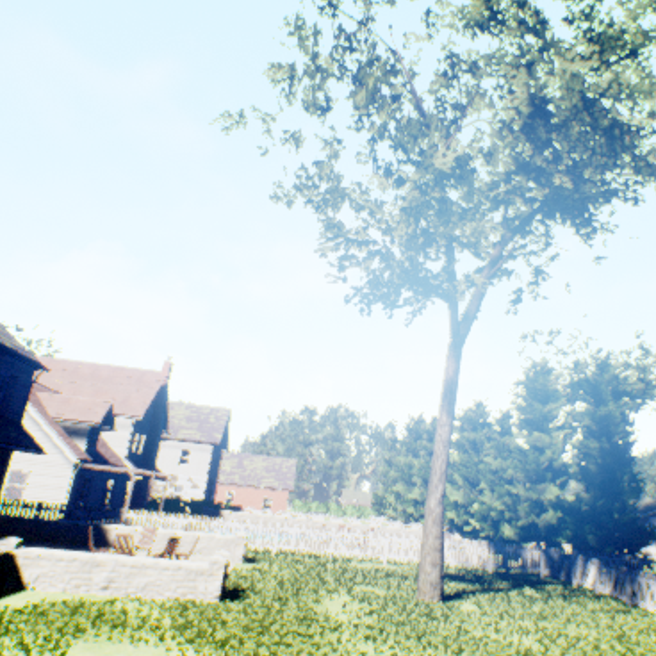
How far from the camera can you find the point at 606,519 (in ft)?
98.7

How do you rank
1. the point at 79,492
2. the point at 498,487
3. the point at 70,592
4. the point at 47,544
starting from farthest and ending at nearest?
the point at 498,487 → the point at 79,492 → the point at 47,544 → the point at 70,592

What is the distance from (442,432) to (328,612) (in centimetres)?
683

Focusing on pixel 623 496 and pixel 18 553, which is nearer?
pixel 18 553

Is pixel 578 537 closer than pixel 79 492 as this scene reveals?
Yes

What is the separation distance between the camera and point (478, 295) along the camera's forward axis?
20610mm

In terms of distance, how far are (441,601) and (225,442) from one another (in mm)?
55338

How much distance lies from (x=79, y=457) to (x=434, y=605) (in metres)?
22.5

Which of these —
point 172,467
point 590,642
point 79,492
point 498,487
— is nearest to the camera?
point 590,642

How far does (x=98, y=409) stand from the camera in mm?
35439

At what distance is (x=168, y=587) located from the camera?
14823 mm

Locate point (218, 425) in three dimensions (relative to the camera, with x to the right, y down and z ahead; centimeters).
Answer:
(-1149, 1036, 6396)

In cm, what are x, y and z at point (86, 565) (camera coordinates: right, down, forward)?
(-580, 578, 1486)

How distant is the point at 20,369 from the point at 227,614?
1599 cm

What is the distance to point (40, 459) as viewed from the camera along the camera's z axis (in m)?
32.7

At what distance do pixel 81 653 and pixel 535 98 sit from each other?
1686 centimetres

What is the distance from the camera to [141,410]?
144 ft

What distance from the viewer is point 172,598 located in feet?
48.4

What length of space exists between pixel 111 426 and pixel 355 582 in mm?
21920

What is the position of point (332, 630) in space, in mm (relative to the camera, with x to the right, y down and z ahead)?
(183, 6529, 12721)

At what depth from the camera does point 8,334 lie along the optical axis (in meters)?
24.8

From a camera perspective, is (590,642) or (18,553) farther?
(18,553)

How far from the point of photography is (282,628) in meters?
12.7
